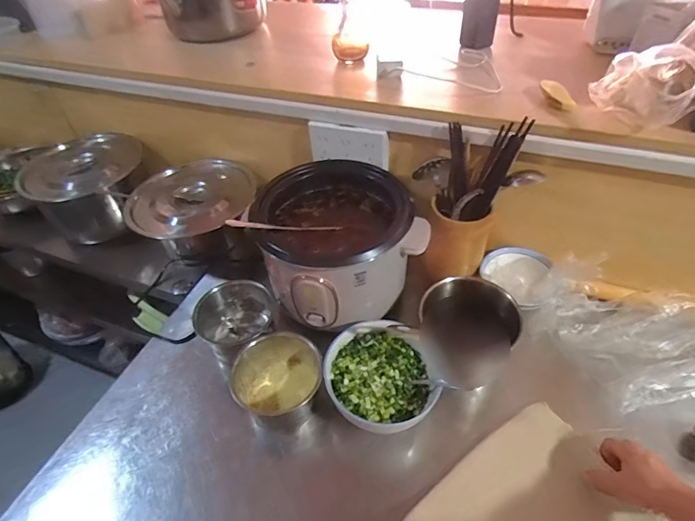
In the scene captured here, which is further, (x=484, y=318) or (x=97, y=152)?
(x=97, y=152)

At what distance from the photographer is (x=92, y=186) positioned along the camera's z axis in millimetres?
936

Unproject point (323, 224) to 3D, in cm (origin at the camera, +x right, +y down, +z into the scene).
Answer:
(-4.1, -6.0, 72.0)

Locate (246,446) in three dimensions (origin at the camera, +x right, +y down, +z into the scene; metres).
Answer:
(-0.151, 0.276, 0.637)

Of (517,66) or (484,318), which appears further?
(517,66)

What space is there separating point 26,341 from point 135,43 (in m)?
1.210

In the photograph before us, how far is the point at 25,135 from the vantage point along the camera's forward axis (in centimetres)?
111.3

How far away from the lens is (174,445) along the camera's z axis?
0.638m

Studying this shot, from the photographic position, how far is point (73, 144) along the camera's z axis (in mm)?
929

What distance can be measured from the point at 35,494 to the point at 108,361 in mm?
903

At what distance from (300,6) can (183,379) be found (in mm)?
925

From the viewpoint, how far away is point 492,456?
0.603m

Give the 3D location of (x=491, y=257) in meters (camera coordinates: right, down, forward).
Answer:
(0.265, -0.005, 0.793)

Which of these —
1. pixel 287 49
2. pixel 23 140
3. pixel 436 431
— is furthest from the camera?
pixel 23 140

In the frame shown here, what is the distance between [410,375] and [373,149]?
1.277ft

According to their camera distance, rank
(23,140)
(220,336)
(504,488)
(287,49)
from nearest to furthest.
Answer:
(504,488), (220,336), (287,49), (23,140)

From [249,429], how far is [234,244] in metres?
0.417

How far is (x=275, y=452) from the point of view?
24.75 inches

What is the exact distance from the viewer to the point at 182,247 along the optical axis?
0.902 metres

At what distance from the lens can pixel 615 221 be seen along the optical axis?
2.436ft

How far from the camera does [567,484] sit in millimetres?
568

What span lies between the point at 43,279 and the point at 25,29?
65.0 cm

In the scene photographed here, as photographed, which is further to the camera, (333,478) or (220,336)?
(220,336)
